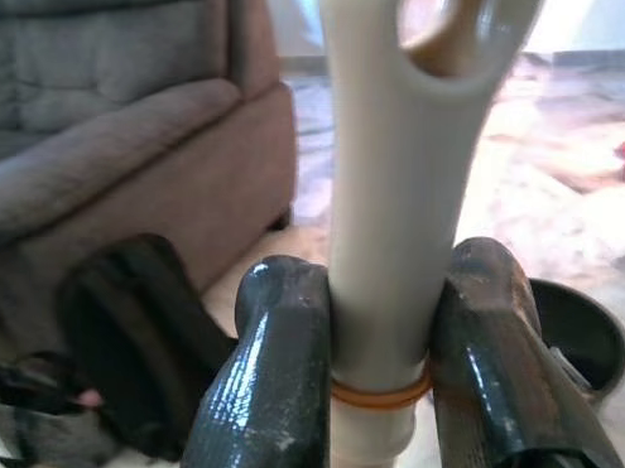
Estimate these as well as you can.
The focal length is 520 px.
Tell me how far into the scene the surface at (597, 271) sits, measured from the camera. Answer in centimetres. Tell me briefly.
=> 123.7cm, roughly.
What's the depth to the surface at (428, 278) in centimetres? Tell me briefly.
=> Roughly 8.0cm from the viewpoint.
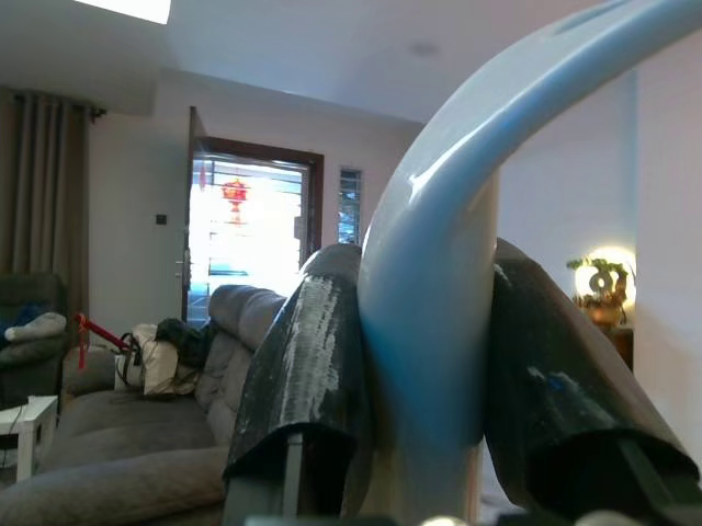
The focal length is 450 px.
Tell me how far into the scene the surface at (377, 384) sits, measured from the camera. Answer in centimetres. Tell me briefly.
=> 6.9cm, roughly.
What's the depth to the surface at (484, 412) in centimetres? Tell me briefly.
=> Roughly 7.0cm from the viewpoint.
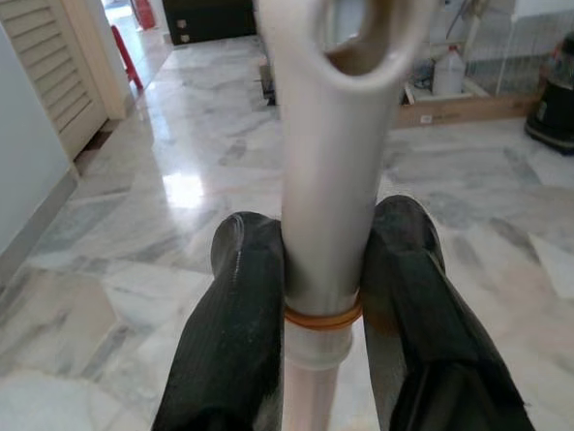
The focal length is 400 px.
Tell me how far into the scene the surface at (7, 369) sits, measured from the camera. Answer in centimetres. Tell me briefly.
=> 96.0cm, roughly.
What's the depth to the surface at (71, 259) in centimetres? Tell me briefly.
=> Roughly 126.2cm from the viewpoint.
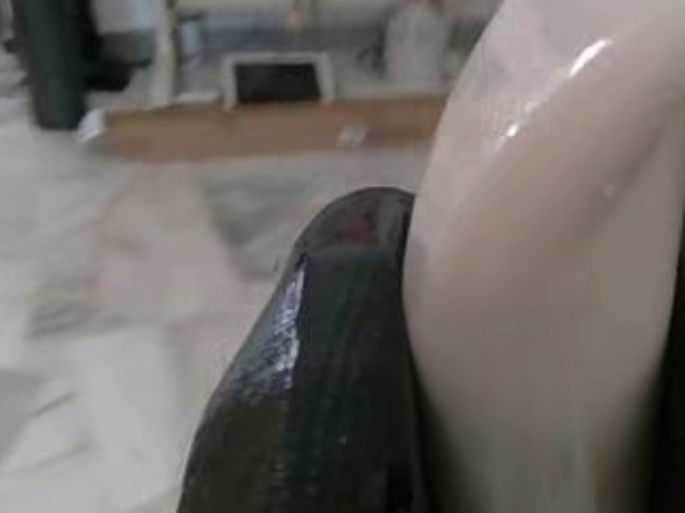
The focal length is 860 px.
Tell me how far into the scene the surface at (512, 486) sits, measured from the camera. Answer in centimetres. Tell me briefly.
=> 6.7cm, roughly.
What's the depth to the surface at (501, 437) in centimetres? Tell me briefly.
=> Roughly 6.4cm from the viewpoint.
